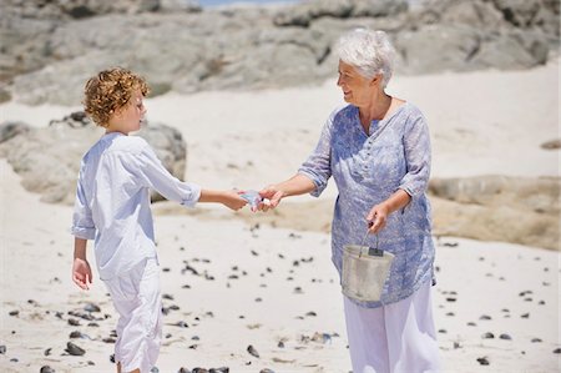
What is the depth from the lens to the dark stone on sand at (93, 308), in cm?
1143.0
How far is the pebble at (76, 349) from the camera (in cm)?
936.8
